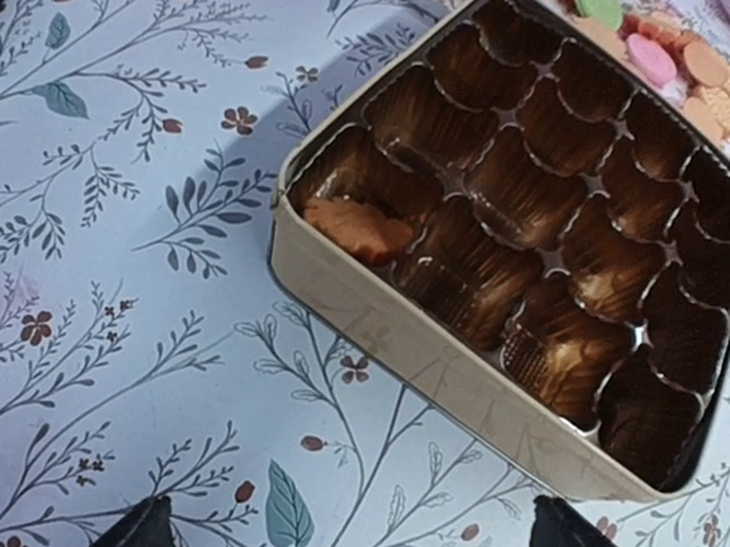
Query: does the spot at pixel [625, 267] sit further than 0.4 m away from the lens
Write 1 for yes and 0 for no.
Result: 0
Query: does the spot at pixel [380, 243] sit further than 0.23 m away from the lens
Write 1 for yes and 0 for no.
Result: 0
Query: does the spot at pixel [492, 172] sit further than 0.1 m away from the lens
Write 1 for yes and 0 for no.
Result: 1
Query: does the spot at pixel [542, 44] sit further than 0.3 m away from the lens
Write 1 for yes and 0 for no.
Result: 0
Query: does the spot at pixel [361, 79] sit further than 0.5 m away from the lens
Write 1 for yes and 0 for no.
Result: 0
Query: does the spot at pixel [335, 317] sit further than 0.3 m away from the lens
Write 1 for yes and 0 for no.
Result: 0
